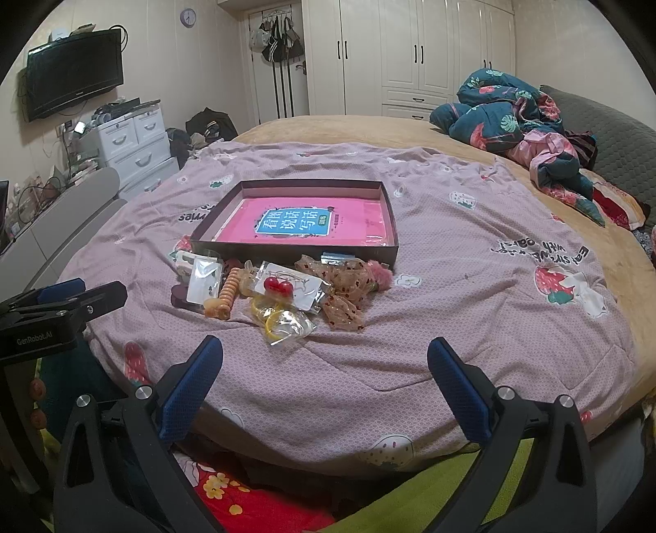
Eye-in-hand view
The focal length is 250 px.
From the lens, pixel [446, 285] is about 0.295 meters away.
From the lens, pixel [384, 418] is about 0.191 meters away.
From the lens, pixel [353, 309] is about 0.260 meters away.
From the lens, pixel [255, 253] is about 0.334 meters away.
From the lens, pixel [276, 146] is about 0.795 meters away.
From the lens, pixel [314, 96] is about 2.284 meters away.
